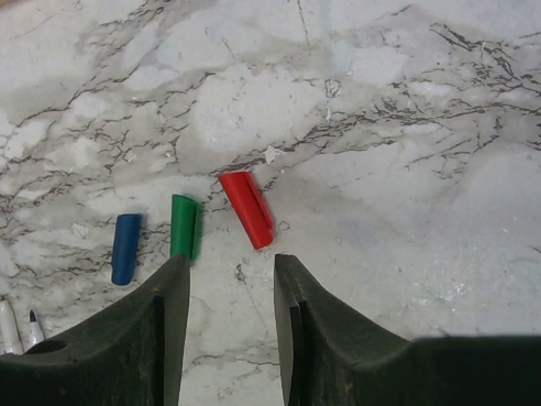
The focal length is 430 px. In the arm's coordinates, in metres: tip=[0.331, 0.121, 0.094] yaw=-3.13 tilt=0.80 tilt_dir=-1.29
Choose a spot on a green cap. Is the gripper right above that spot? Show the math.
Green cap: pixel (187, 211)
Where the gripper would land: (274, 227)
Offset right in the picture ~ -0.044 m
Offset up in the picture ~ 0.008 m
Picture right, in the arm's axes = (cos(yaw), sin(yaw)) = (cos(-3.13), sin(-3.13)) = (-1.000, -0.012)
Picture up, in the arm's axes = (-sin(yaw), cos(yaw)) = (0.012, -1.000)
Move = offset right * picture right + offset up * picture up = -0.044 * (-1.000, -0.012) + 0.008 * (0.012, -1.000) = (0.044, -0.007) m
Goal = tip + move = (0.331, 0.121) + (0.044, -0.007) = (0.375, 0.114) m
Length of the move = sqrt(0.044**2 + (-0.007)**2) = 0.045 m
Lined up (within 0.02 m)? 0.045 >= 0.02, so no
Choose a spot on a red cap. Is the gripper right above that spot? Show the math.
Red cap: pixel (239, 184)
Where the gripper would land: (274, 227)
Offset right in the picture ~ -0.016 m
Offset up in the picture ~ 0.022 m
Picture right, in the arm's axes = (cos(yaw), sin(yaw)) = (cos(-3.13), sin(-3.13)) = (-1.000, -0.012)
Picture up, in the arm's axes = (-sin(yaw), cos(yaw)) = (0.012, -1.000)
Move = offset right * picture right + offset up * picture up = -0.016 * (-1.000, -0.012) + 0.022 * (0.012, -1.000) = (0.016, -0.022) m
Goal = tip + move = (0.331, 0.121) + (0.016, -0.022) = (0.347, 0.099) m
Length of the move = sqrt(0.016**2 + (-0.022)**2) = 0.027 m
Lined up (within 0.02 m)? 0.027 >= 0.02, so no
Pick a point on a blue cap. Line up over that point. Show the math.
Blue cap: pixel (129, 223)
Where the gripper would land: (274, 227)
Offset right in the picture ~ -0.078 m
Offset up in the picture ~ 0.001 m
Picture right, in the arm's axes = (cos(yaw), sin(yaw)) = (cos(-3.13), sin(-3.13)) = (-1.000, -0.012)
Picture up, in the arm's axes = (-sin(yaw), cos(yaw)) = (0.012, -1.000)
Move = offset right * picture right + offset up * picture up = -0.078 * (-1.000, -0.012) + 0.001 * (0.012, -1.000) = (0.078, 0.000) m
Goal = tip + move = (0.331, 0.121) + (0.078, 0.000) = (0.409, 0.121) m
Length of the move = sqrt(0.078**2 + 0.000**2) = 0.078 m
Lined up already (within 0.02 m)? 0.078 >= 0.02, so no
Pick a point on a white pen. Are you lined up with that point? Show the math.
White pen: pixel (9, 327)
Where the gripper would land: (274, 227)
Offset right in the picture ~ -0.169 m
Offset up in the picture ~ -0.068 m
Picture right, in the arm's axes = (cos(yaw), sin(yaw)) = (cos(-3.13), sin(-3.13)) = (-1.000, -0.012)
Picture up, in the arm's axes = (-sin(yaw), cos(yaw)) = (0.012, -1.000)
Move = offset right * picture right + offset up * picture up = -0.169 * (-1.000, -0.012) + (-0.068) * (0.012, -1.000) = (0.168, 0.070) m
Goal = tip + move = (0.331, 0.121) + (0.168, 0.070) = (0.499, 0.191) m
Length of the move = sqrt(0.168**2 + 0.070**2) = 0.182 m
Lined up (within 0.02 m)? 0.182 >= 0.02, so no
